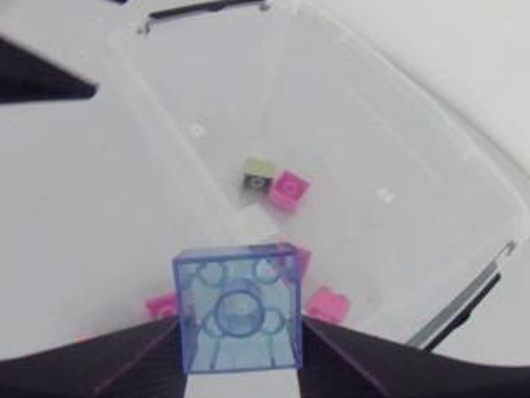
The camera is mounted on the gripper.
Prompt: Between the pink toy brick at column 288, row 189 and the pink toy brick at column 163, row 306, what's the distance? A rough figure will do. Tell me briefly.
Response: Close to 17 cm.

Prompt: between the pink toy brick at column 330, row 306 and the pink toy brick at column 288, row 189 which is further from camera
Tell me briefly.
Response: That would be the pink toy brick at column 288, row 189.

